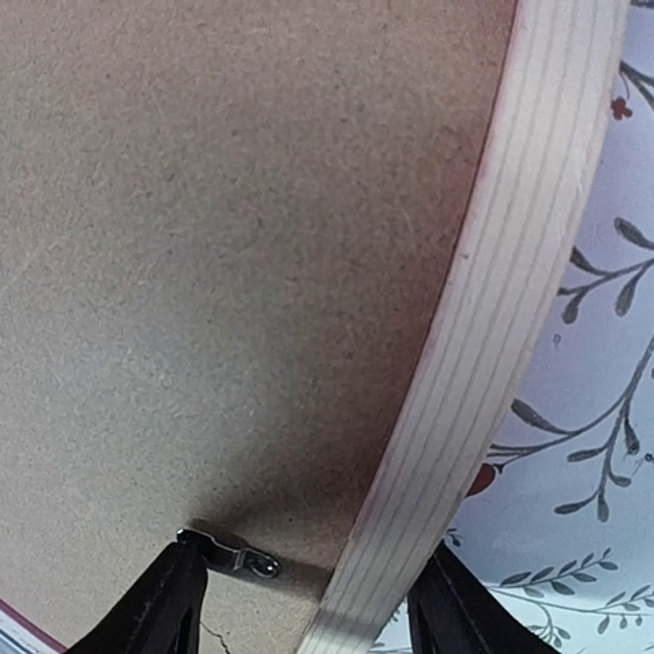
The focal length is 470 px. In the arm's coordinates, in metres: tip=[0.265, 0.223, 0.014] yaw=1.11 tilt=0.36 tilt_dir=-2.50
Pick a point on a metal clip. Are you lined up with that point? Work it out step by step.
Metal clip: pixel (222, 557)
Where the gripper would land: (304, 557)
Offset right in the picture ≈ -0.021 m
Offset up in the picture ≈ -0.006 m
Picture right, in the arm's axes = (cos(yaw), sin(yaw)) = (cos(1.11), sin(1.11)) = (0.445, 0.896)
Picture up, in the arm's axes = (-sin(yaw), cos(yaw)) = (-0.896, 0.445)
Move = offset right * picture right + offset up * picture up = -0.021 * (0.445, 0.896) + (-0.006) * (-0.896, 0.445) = (-0.004, -0.021) m
New position = tip + move = (0.265, 0.223) + (-0.004, -0.021) = (0.261, 0.202) m
Length of the move = sqrt((-0.004)^2 + (-0.021)^2) = 0.021 m
Lined up (within 0.02 m)? 0.021 >= 0.02, so no
